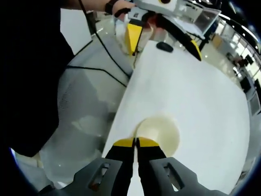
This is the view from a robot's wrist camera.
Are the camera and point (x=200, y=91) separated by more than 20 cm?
yes

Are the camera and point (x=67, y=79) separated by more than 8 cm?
yes

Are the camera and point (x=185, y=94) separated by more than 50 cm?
no

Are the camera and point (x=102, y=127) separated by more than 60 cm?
no

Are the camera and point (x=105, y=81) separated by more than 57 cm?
no

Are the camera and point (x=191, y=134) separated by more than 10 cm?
yes

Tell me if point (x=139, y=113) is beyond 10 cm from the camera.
yes

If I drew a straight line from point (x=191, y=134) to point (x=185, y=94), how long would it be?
roughly 14.8 cm

